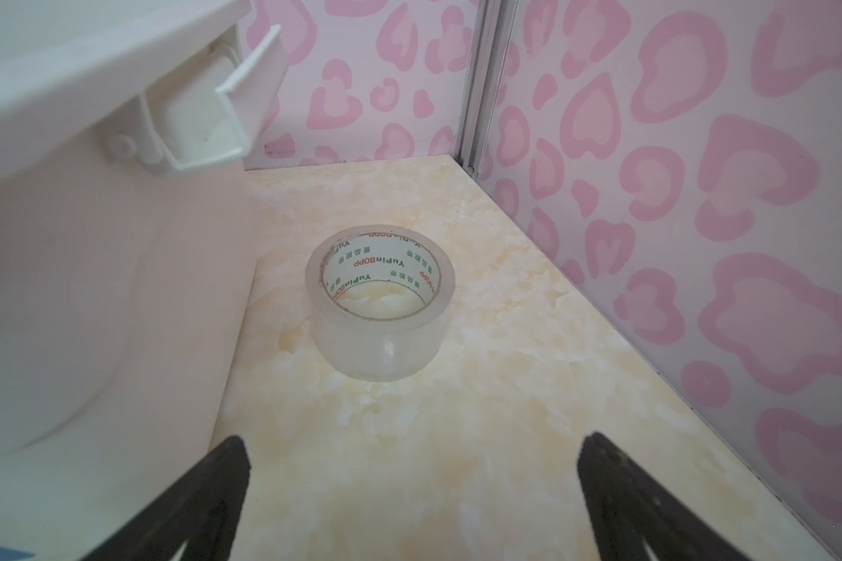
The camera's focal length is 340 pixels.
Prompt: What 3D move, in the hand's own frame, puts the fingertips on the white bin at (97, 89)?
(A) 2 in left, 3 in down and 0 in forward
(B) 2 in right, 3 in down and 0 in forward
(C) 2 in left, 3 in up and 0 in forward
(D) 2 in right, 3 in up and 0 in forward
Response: (C)

